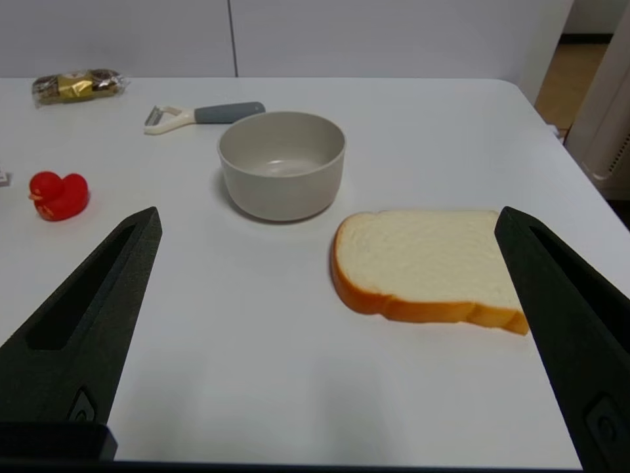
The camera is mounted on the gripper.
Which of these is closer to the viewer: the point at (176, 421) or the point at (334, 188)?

The point at (176, 421) is nearer the lens.

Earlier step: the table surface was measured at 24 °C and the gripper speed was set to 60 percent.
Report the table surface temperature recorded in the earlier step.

24 °C

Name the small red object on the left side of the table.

It is a red toy duck.

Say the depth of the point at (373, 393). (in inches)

About 10.4 inches.

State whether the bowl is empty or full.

Empty

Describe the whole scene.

A white table holds a slice of bread, a light grey bowl, a peeler with a grey handle, a small red toy duck and a wrapped item in brown and gold packaging. Two dark gripper fingers reach in from the left and right edges of the view.

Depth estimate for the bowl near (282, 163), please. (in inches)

Close to 17.4 inches.

